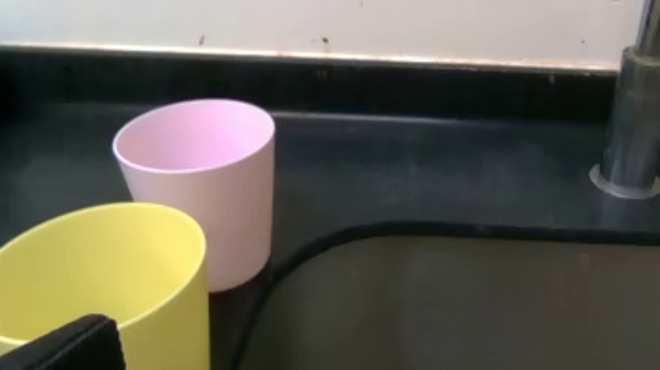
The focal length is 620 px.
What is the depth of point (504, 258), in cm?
37.6
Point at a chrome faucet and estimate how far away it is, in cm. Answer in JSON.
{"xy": [659, 113], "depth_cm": 37.9}
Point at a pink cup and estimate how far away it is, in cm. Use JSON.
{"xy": [194, 147], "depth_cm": 32.9}
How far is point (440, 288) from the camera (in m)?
0.369
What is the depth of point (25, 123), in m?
0.475
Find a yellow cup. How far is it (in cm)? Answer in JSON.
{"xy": [111, 262], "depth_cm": 25.8}
